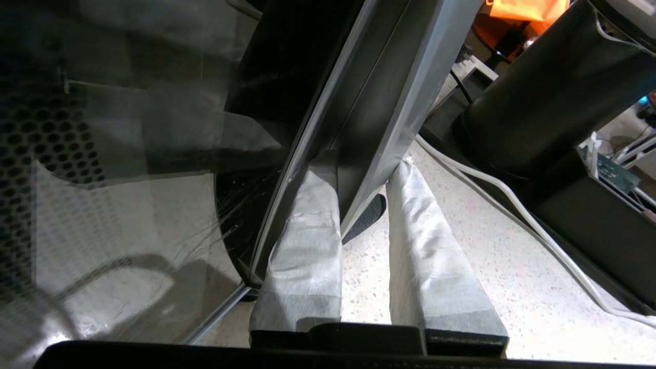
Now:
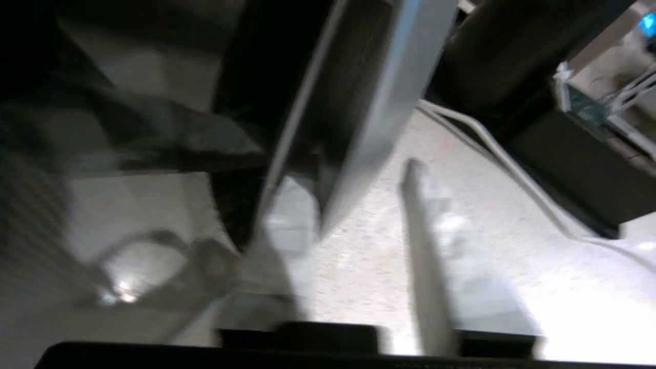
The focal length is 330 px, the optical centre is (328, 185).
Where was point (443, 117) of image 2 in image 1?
[468, 176]
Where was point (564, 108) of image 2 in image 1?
[596, 176]
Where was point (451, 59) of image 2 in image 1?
[475, 121]
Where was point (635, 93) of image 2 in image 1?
[634, 156]
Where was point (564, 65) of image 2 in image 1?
[594, 135]
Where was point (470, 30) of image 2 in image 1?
[496, 94]
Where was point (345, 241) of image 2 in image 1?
[375, 308]
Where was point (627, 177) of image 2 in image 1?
out of view
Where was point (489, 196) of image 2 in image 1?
[518, 262]
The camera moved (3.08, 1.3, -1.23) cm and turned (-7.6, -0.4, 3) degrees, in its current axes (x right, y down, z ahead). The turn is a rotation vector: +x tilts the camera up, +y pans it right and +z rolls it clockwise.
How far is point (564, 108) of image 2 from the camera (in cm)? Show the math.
Match in image 1: (596, 176)
Lens distortion: small
With the camera's turn undone = (596, 176) rotated by (7.6, 0.4, -3) degrees = (602, 117)
Disparity in x = 602 - 564 = 38 px
Pixels from centre = 602 - 328 = 274 px
Depth = (focal length · move right - pixels from centre · move ahead) / disparity = (330 · 3.08 - 274 · (-1.23)) / 38 = (1016.4 - (-337.02)) / 38 = 1353.42 / 38 = 35.6 cm
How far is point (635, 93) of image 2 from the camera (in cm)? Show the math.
Match in image 1: (634, 156)
Lens distortion: small
With the camera's turn undone = (634, 156) rotated by (7.6, 0.4, -3) degrees = (643, 94)
Disparity in x = 643 - 635 = 8 px, too small to triangulate
Depth ≈ 174.8 cm
